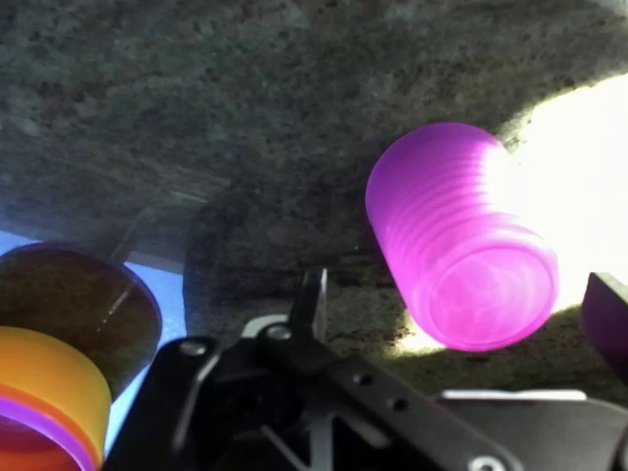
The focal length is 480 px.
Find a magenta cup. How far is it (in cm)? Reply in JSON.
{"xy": [445, 215], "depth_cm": 17.1}
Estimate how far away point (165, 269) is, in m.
0.253
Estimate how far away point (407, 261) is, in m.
0.177
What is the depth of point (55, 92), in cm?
20.4
